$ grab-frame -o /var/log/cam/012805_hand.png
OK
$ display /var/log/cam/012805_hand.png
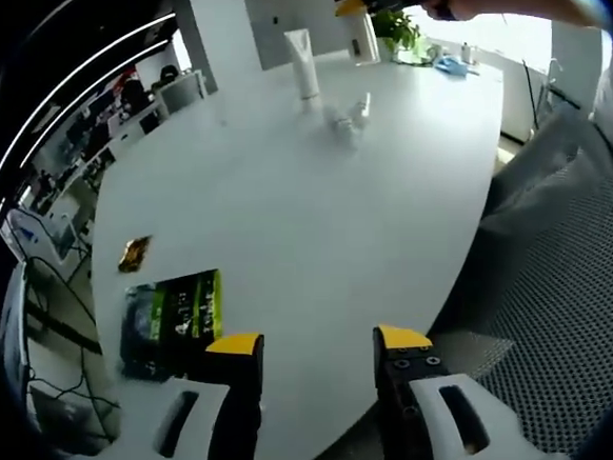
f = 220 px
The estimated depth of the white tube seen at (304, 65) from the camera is 34.6 cm.
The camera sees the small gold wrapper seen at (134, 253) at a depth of 26.6 cm.
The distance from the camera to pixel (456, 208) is 20.4 cm.
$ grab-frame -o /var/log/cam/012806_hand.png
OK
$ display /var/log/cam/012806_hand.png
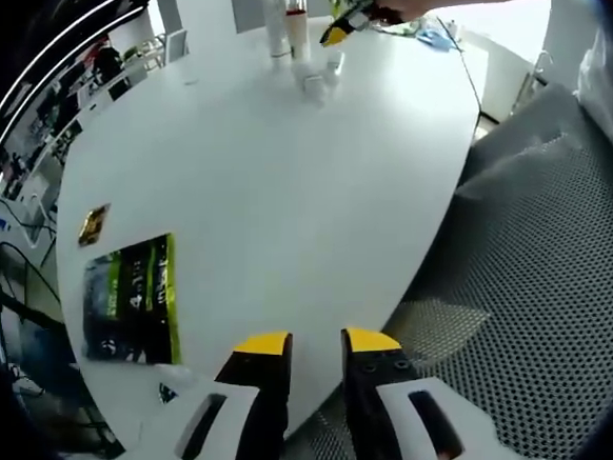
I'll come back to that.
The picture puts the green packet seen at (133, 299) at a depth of 15.1 cm.
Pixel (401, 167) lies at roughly 20.3 cm from the camera.
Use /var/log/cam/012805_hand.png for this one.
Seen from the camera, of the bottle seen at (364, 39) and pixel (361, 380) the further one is the bottle seen at (364, 39).
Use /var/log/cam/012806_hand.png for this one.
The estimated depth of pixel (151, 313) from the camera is 14.6 cm.
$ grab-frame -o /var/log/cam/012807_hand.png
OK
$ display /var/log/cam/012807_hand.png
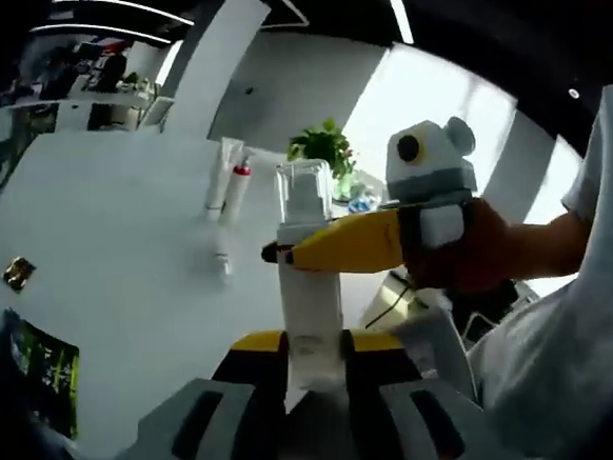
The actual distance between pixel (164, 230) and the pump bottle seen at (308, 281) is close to 38.2 cm.
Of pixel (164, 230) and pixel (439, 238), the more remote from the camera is pixel (164, 230).
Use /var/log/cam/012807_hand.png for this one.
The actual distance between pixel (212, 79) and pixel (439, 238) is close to 315.2 cm.
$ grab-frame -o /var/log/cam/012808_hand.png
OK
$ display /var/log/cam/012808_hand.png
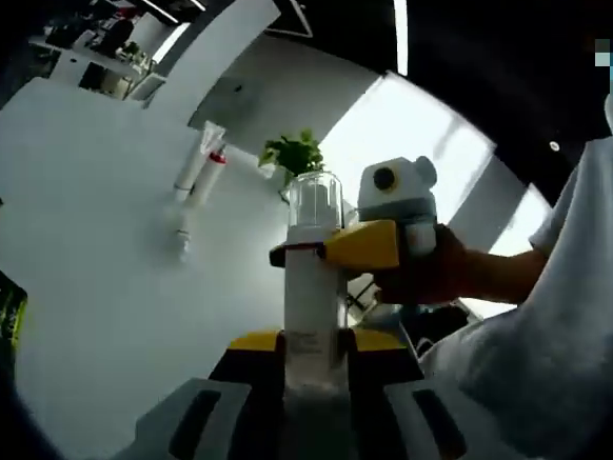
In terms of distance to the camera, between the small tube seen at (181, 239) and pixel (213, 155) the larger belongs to pixel (213, 155).
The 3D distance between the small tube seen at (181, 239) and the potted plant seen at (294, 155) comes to 92.9 cm.
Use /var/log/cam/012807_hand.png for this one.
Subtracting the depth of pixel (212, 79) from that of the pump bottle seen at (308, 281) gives -211.8 cm.
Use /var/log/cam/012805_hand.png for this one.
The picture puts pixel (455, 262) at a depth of 16.9 cm.
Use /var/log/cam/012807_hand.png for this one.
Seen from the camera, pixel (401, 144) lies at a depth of 16.2 cm.
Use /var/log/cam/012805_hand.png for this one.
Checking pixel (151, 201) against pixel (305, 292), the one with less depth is pixel (305, 292).
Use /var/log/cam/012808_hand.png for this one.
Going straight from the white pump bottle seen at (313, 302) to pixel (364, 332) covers 3.0 cm.
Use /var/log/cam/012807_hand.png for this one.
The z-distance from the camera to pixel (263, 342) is 8.9 cm.
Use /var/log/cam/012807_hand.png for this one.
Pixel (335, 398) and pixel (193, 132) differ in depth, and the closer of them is pixel (335, 398).
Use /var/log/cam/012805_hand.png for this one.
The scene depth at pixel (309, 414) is 12.0 cm.
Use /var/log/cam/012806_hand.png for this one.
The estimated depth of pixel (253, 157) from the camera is 22.4 cm.
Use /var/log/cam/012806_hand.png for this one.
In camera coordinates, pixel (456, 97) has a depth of 29.6 cm.
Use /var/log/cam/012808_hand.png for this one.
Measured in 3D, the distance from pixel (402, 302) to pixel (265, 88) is 340.5 cm.
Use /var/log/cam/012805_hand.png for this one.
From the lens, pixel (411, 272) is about 17.5 cm away.
